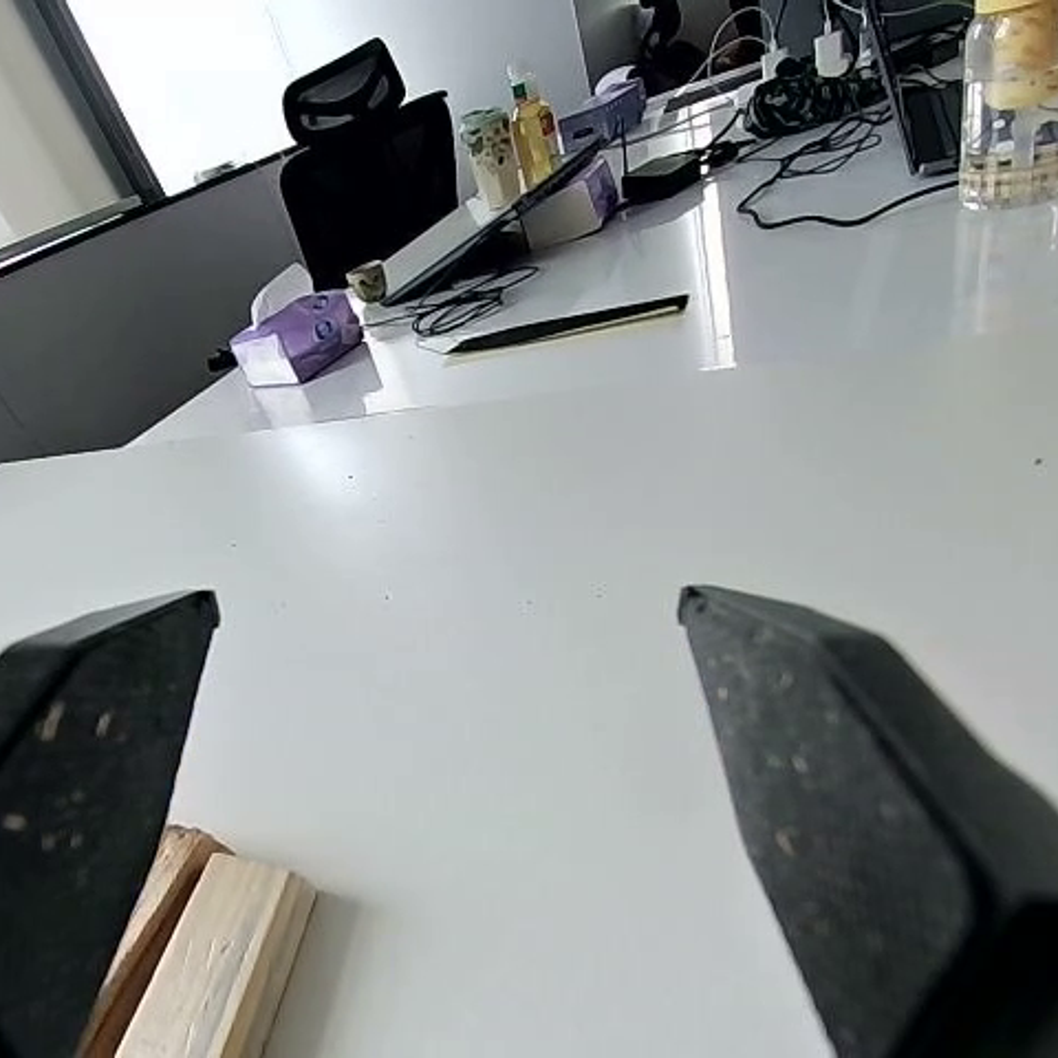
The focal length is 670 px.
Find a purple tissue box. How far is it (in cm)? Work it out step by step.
Pixel: (300, 338)
Edge pixels: (245, 374), (352, 309)
Apparent span = sqrt((352 - 245)^2 + (374 - 309)^2) = 125 px
Physical span ≈ 14.5 cm
Depth = focal length * physical span / apparent span = 670 * 14.5 / 125 = 77.7 cm
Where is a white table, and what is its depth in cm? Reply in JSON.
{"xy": [505, 510], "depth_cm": 38.5}
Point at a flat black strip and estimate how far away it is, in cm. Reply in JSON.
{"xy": [567, 322], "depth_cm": 59.6}
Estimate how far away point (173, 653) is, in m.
0.09
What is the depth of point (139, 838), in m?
0.08
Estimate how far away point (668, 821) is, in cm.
20.9
